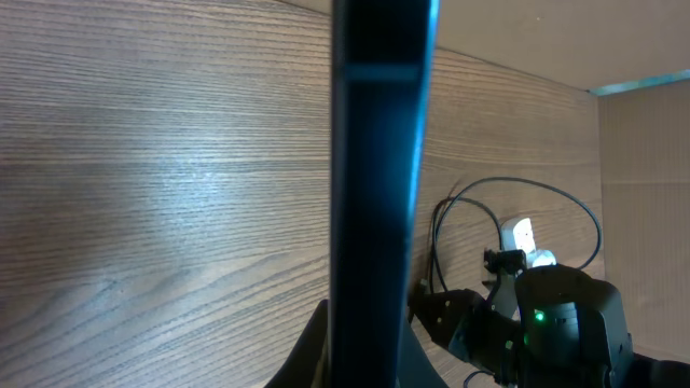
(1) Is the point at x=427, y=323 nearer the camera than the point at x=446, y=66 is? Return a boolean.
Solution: True
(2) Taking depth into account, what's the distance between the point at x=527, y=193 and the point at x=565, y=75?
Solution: 25.1 centimetres
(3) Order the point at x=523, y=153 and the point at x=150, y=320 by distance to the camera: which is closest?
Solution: The point at x=150, y=320
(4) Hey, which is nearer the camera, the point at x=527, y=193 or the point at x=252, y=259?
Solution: The point at x=252, y=259
